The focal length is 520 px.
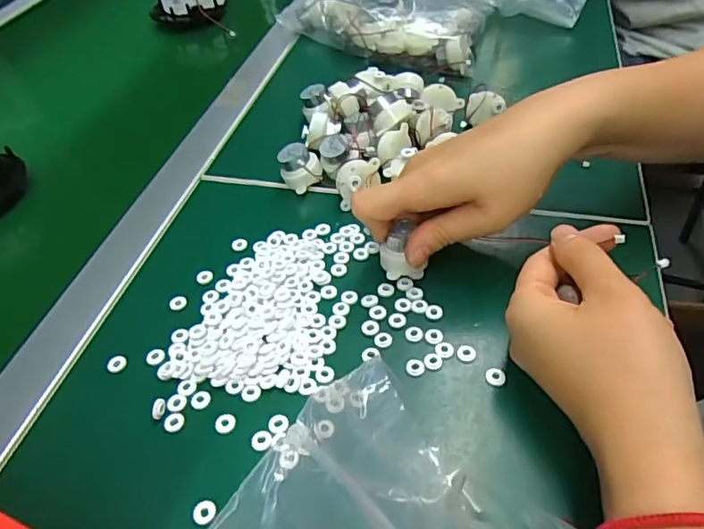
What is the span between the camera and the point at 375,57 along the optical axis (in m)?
0.549

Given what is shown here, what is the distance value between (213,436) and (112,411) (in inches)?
2.49

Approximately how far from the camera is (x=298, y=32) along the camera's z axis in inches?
24.24

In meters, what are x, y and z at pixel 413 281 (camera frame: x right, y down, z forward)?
(0.040, 0.011, 0.346)

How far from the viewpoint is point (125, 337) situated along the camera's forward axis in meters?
0.331

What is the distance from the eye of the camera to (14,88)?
0.758m

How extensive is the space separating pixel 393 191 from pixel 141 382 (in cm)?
18.6

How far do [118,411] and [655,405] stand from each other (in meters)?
0.269

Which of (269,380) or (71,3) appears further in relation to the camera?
(71,3)

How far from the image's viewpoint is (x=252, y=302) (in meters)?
0.332

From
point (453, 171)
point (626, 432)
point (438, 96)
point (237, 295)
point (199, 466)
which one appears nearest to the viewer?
point (626, 432)

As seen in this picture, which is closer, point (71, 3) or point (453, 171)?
point (453, 171)

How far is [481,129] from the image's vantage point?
315 mm

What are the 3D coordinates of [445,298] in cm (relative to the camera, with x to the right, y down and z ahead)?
(6.0, 2.1, 33.6)

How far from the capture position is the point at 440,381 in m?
0.299

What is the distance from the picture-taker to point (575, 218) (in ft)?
1.244

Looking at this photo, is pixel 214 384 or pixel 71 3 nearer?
pixel 214 384

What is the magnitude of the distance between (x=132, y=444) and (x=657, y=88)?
1.172 ft

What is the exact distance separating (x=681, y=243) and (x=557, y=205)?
3.788 ft

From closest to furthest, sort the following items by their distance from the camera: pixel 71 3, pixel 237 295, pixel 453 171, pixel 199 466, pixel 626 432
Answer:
pixel 626 432, pixel 199 466, pixel 453 171, pixel 237 295, pixel 71 3

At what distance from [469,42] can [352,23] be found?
124 mm

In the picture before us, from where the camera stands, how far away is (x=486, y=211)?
300mm

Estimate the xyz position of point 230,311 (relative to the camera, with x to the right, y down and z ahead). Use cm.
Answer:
(-7.6, 3.0, 33.0)
